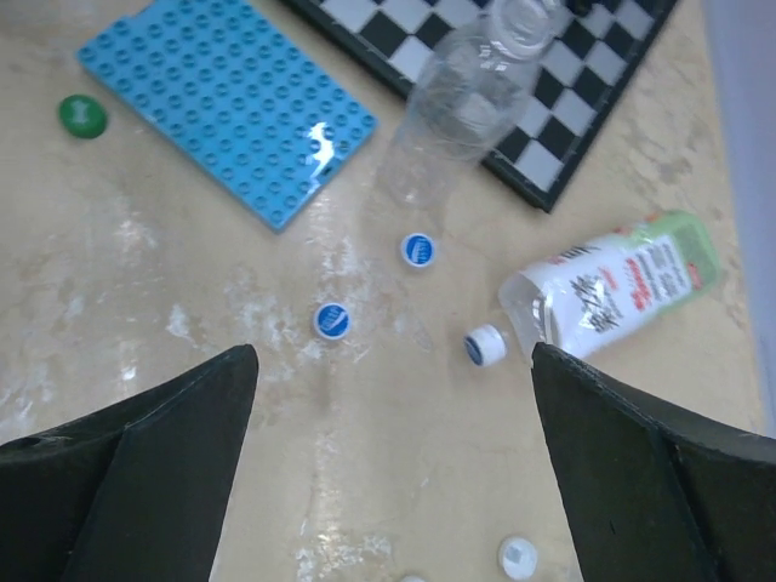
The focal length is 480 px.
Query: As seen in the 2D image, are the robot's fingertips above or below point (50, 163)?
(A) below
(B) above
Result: A
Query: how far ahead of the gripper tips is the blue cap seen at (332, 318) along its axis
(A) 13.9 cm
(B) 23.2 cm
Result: A
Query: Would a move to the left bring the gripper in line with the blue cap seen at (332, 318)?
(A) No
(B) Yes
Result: B
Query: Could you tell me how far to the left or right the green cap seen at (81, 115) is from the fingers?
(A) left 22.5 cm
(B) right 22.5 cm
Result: A
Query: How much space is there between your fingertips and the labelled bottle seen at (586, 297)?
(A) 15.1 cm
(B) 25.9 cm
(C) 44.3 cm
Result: B
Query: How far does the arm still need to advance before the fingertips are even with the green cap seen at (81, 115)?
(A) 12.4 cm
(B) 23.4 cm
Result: B
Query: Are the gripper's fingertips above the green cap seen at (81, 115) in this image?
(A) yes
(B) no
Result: B
